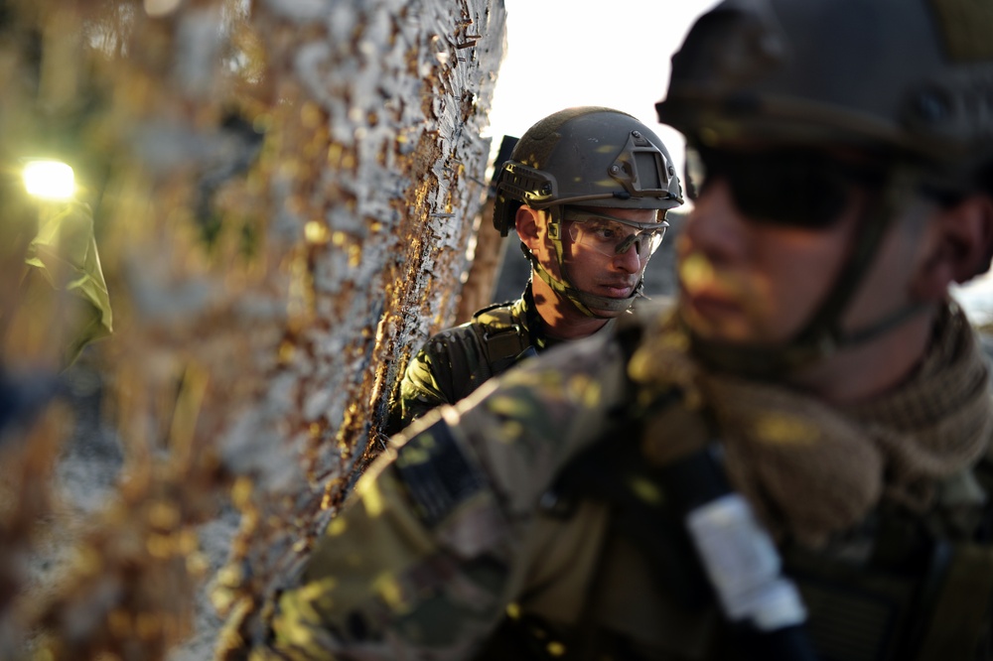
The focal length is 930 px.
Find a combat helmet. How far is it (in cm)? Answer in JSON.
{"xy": [585, 180], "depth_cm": 129.9}
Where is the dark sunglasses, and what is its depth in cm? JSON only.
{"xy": [780, 184], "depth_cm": 62.6}
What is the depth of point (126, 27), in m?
0.57
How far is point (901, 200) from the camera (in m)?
0.63
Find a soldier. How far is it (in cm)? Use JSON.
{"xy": [562, 244], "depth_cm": 131.4}
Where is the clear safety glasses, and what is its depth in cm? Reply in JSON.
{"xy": [613, 232], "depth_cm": 130.3}
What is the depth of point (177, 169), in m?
0.56
